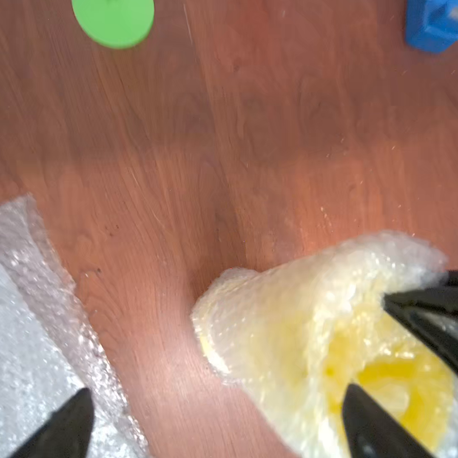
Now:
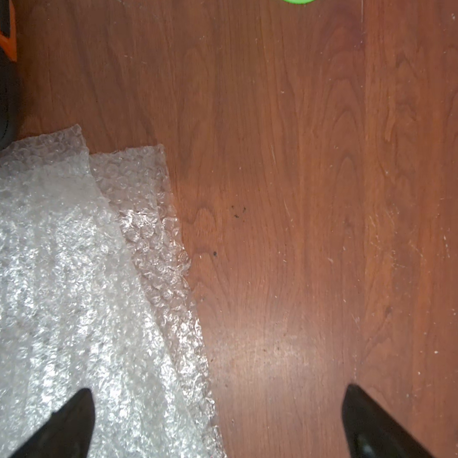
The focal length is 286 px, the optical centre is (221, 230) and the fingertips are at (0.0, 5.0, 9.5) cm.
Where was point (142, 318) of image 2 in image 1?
[36, 335]
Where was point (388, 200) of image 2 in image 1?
[255, 189]
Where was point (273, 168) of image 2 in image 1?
[136, 187]
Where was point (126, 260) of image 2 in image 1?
[13, 292]
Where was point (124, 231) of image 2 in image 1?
[13, 268]
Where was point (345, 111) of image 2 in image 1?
[194, 122]
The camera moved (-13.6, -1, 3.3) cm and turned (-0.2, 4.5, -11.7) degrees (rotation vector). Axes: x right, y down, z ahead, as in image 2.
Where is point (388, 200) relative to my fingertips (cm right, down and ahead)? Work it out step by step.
Same point in image 1: (255, 189)
Lens distortion: small
Corrected for the turn = (255, 189) rotated by (0.2, -4.5, 11.7) degrees = (240, 194)
Disparity in x = 240 - 388 = -148 px
Pixels from centre = 240 - 221 = 19 px
Depth = (focal length * move right - pixels from centre * move ahead) / disparity = (286 * (-13.6) - 19 * 3.3) / (-148) = (-3889.6 - 62.7) / (-148) = -3952.3 / (-148) = 26.7 cm
Right of the camera ≈ 15.6 cm
Down from the camera ≈ -2.6 cm
From the fingertips = (right, down, depth) - fingertips = (15.6, -2.6, 26.7) - (0.0, 5.0, 9.5) = (15.6, -7.6, 17.2) cm
Is that point where the fingertips would close? no
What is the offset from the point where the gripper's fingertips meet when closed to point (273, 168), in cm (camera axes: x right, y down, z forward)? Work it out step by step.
Same point in image 1: (136, 187)
Lens distortion: small
Corrected for the turn = (136, 187) rotated by (0.2, -4.5, 11.7) degrees = (122, 166)
Disparity in x = 122 - 273 = -151 px
Pixels from centre = 122 - 221 = -99 px
Depth = (focal length * move right - pixels from centre * move ahead) / disparity = (286 * (-13.6) - (-99) * 3.3) / (-151) = (-3889.6 - (-326.7)) / (-151) = -3562.9 / (-151) = 23.6 cm
Right of the camera ≈ 4.3 cm
Down from the camera ≈ -4.8 cm
From the fingertips = (right, down, depth) - fingertips = (4.3, -4.8, 23.6) - (0.0, 5.0, 9.5) = (4.3, -9.8, 14.1) cm
Is that point where the fingertips would close? no
